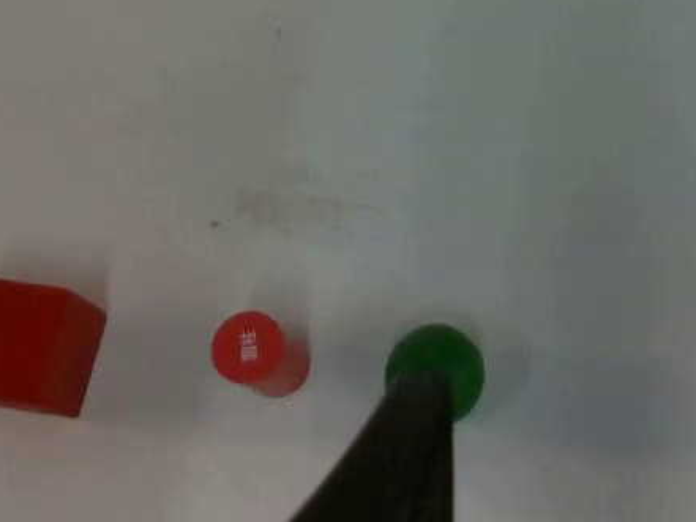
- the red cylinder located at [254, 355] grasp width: 0.027 m.
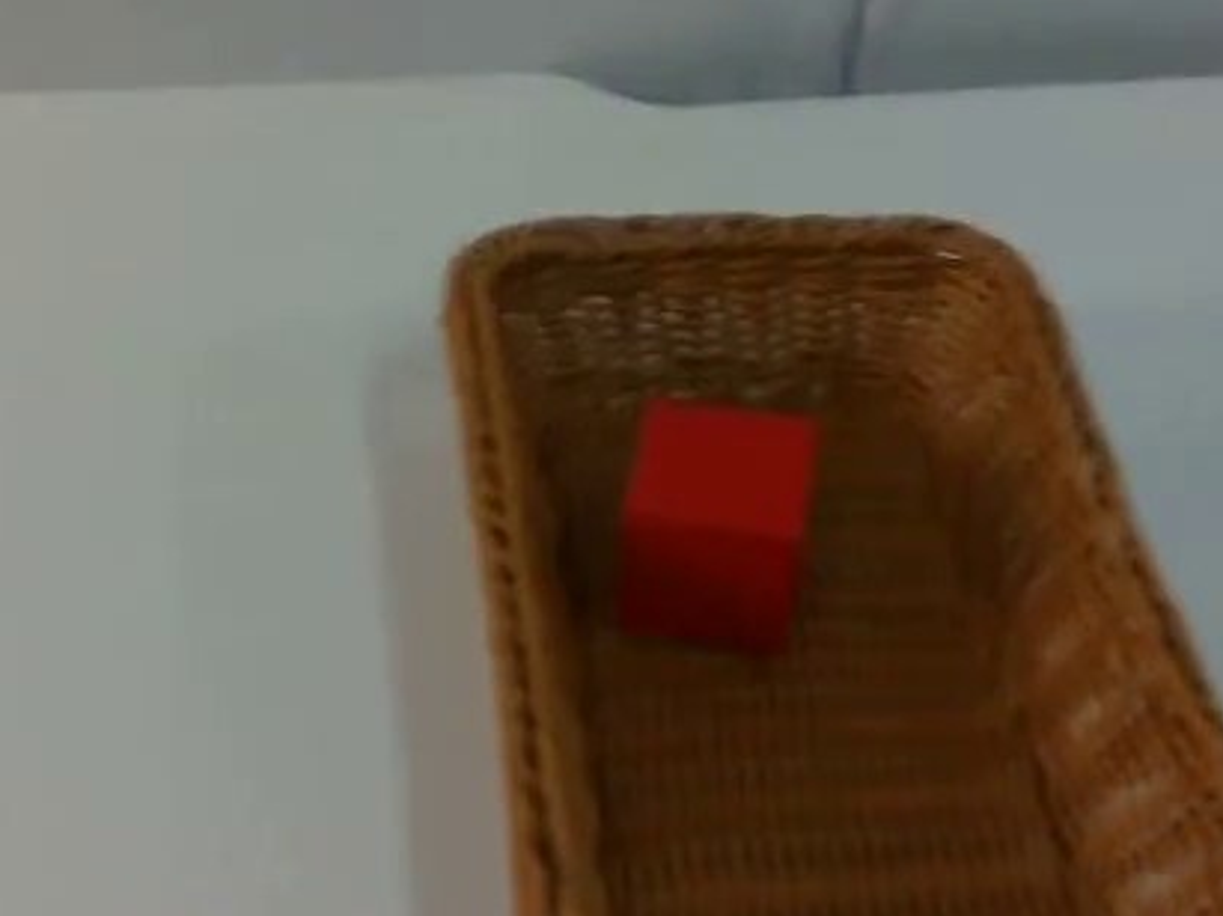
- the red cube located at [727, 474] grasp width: 0.050 m.
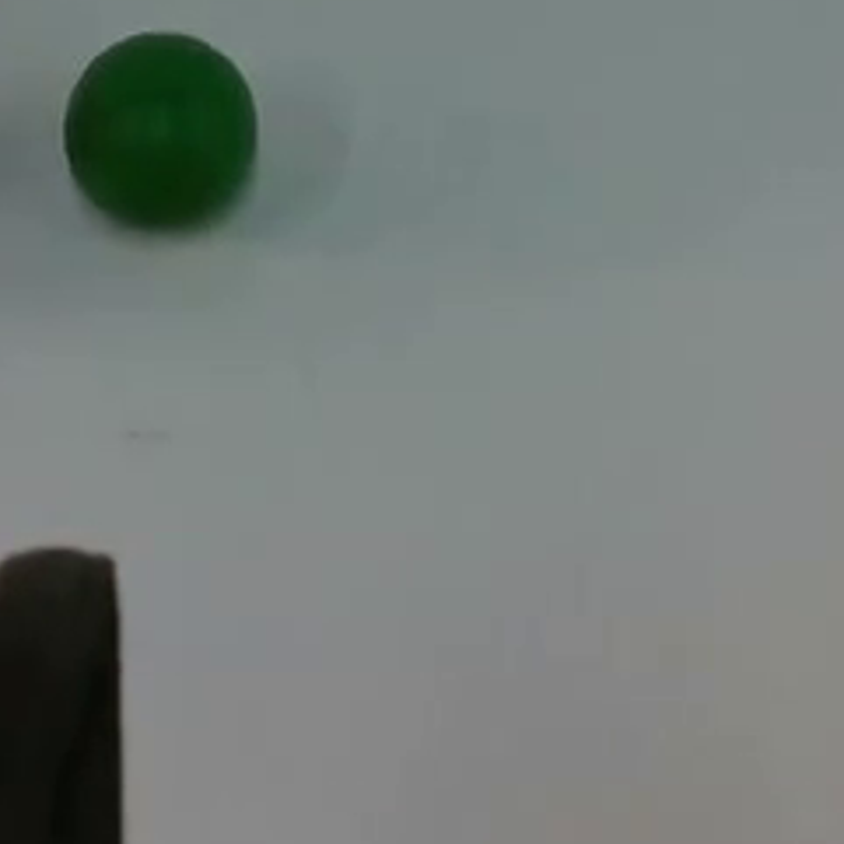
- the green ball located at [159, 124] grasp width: 0.042 m.
